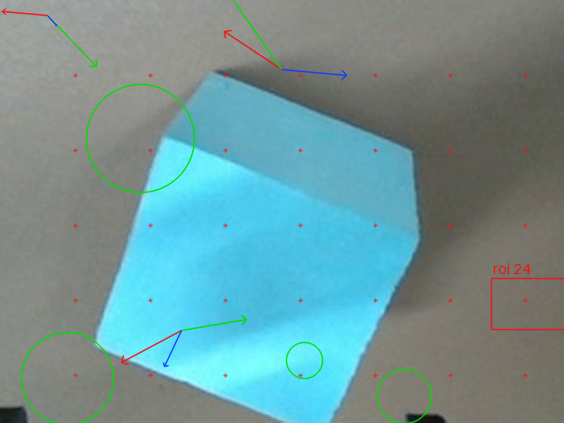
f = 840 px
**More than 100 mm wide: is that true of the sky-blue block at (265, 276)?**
No.

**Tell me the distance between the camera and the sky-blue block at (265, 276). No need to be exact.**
192 mm.

